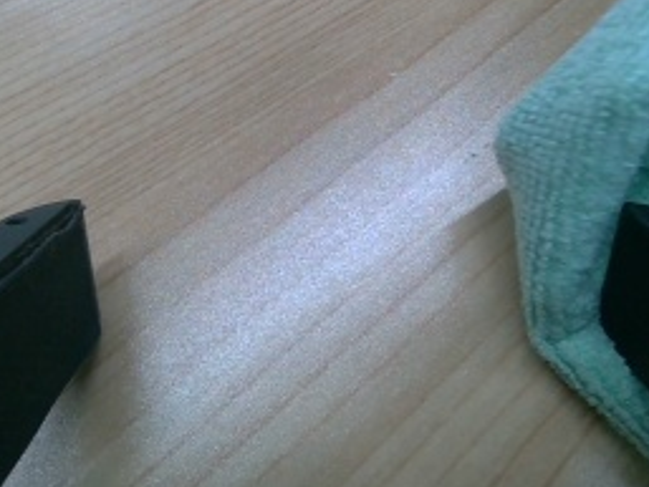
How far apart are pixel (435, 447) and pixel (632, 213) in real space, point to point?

48 millimetres

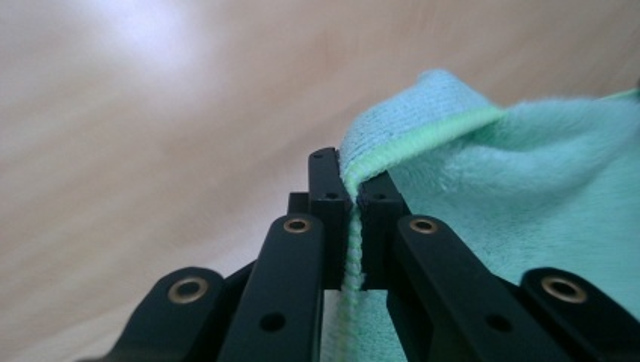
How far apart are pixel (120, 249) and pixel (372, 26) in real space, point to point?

248 millimetres

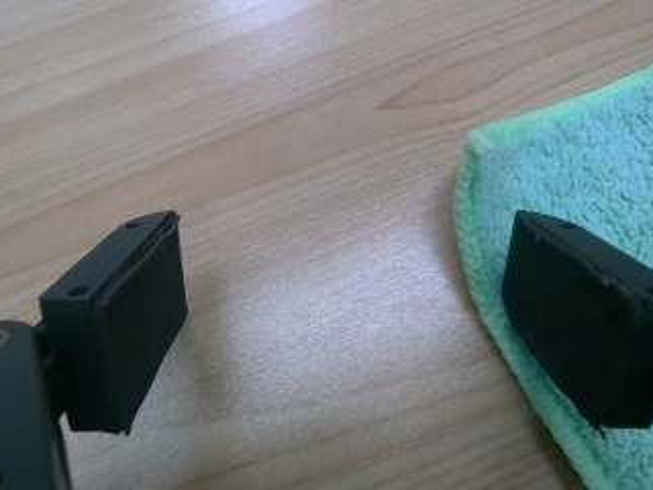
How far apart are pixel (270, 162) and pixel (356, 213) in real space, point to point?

28 millimetres

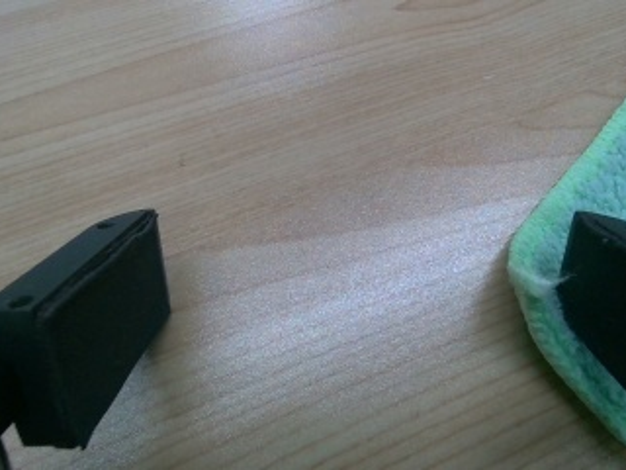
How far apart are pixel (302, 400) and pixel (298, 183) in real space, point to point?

53 millimetres

